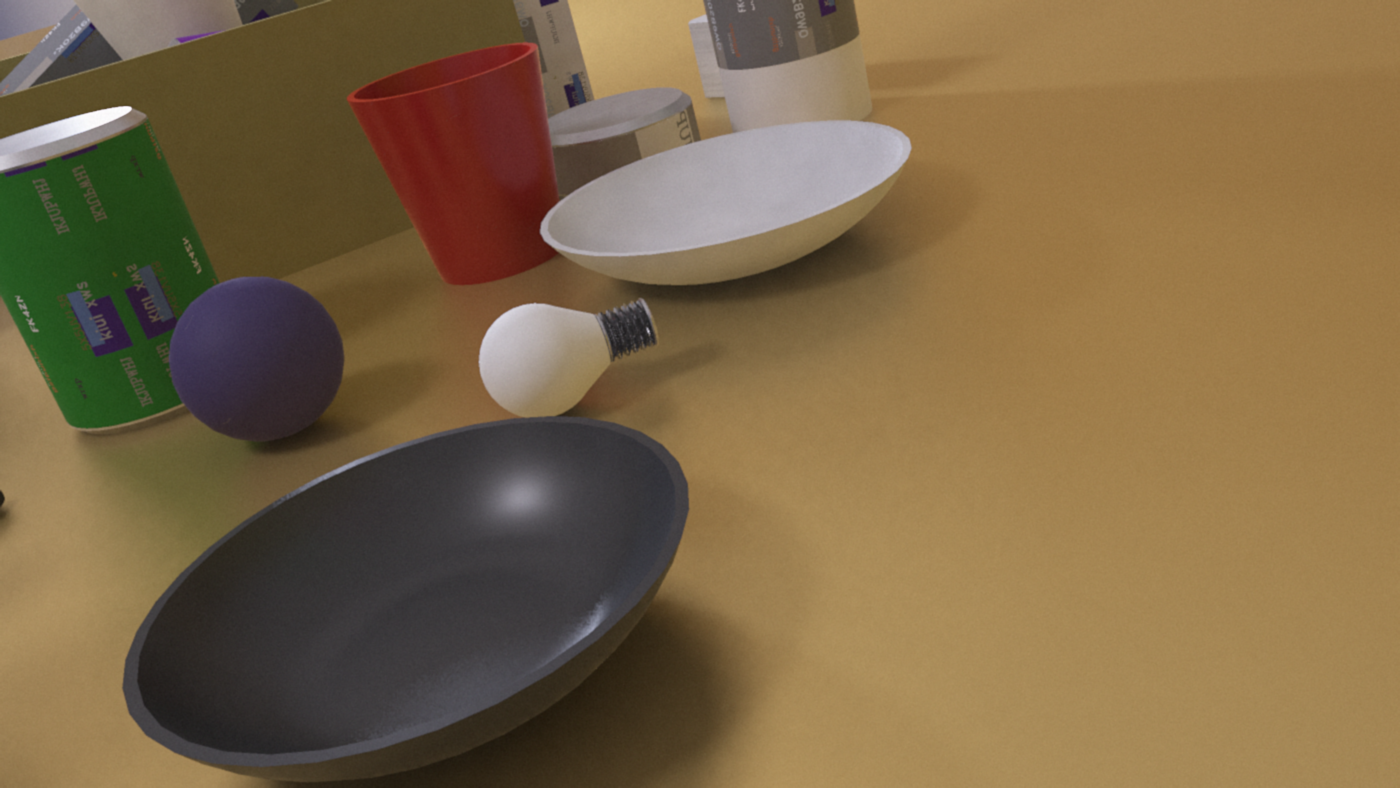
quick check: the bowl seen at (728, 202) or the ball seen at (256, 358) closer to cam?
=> the ball
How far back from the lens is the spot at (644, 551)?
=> roughly 273 millimeters
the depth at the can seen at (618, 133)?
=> roughly 583 millimeters
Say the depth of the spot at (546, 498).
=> roughly 309 millimeters
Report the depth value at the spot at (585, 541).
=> roughly 295 millimeters
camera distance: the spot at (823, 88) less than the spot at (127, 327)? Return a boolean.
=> false
